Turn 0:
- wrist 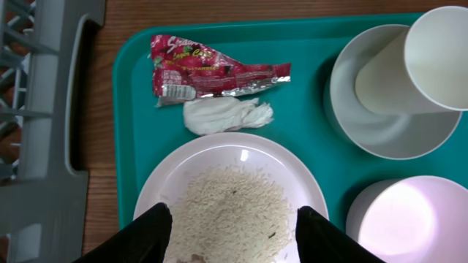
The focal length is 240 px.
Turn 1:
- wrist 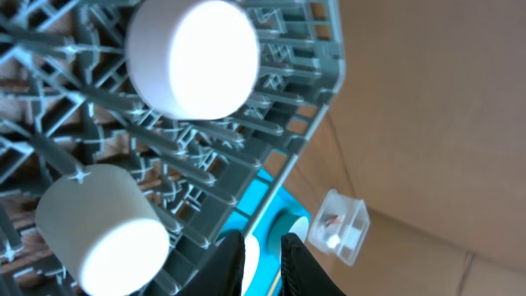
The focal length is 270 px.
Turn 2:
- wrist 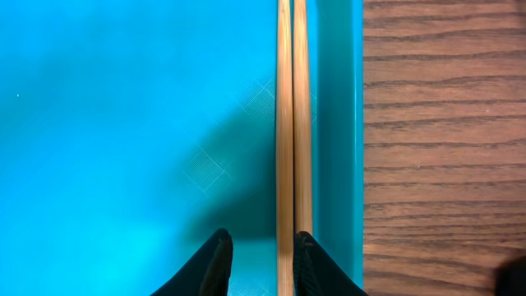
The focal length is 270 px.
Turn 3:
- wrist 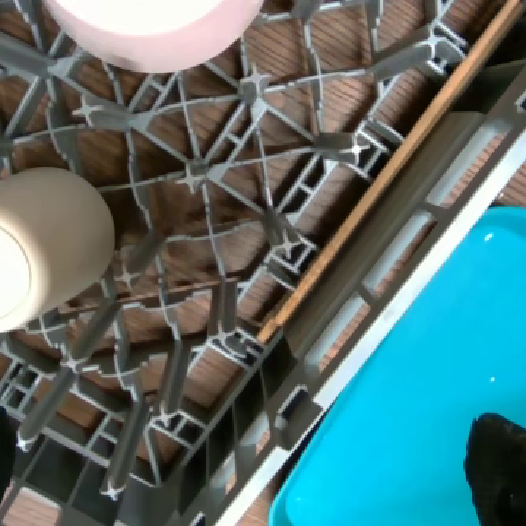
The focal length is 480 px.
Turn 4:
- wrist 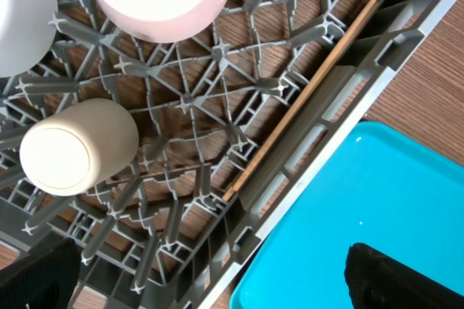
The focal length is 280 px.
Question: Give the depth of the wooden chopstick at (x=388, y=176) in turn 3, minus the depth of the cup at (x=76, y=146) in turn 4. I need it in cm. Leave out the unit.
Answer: 8.1

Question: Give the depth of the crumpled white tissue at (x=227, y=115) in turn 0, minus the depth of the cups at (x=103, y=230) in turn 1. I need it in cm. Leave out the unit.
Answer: 5.1

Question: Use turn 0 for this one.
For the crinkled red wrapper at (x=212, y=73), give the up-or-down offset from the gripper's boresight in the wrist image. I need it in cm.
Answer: up 2.5

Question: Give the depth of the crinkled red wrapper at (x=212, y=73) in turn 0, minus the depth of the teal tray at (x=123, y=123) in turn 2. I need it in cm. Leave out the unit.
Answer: 10.3

